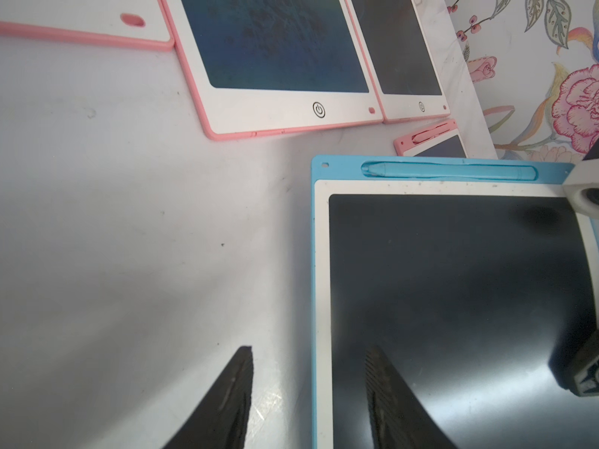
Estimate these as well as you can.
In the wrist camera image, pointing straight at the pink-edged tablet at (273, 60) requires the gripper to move up.
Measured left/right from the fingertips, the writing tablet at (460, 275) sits 9 cm right.
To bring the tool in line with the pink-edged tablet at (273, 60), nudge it left.
